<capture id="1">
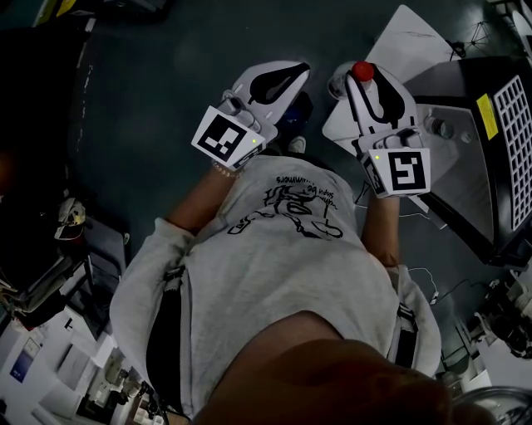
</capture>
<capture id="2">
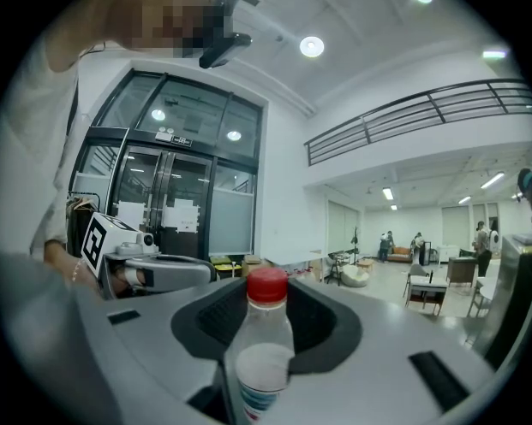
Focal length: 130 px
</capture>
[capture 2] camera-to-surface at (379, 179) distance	2.7 metres
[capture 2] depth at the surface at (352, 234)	5.2 metres
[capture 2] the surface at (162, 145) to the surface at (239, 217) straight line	2.0 metres
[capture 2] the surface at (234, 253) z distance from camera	2.5 metres
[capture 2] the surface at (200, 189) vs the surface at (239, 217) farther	the surface at (239, 217)
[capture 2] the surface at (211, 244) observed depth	2.2 metres
